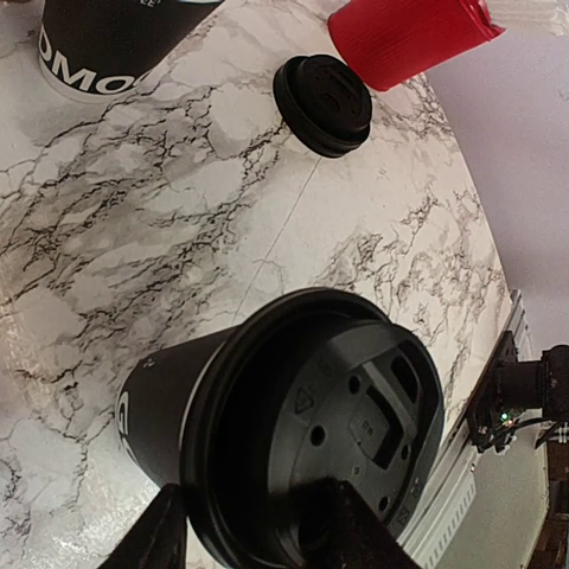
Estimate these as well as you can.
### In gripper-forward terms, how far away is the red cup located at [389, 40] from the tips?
~32.1 cm

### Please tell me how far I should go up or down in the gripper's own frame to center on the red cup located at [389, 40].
up 17.3 cm

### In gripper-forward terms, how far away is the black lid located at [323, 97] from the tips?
~24.4 cm

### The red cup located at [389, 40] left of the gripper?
no

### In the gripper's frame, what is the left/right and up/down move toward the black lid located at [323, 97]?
right 5.1 cm, up 10.6 cm

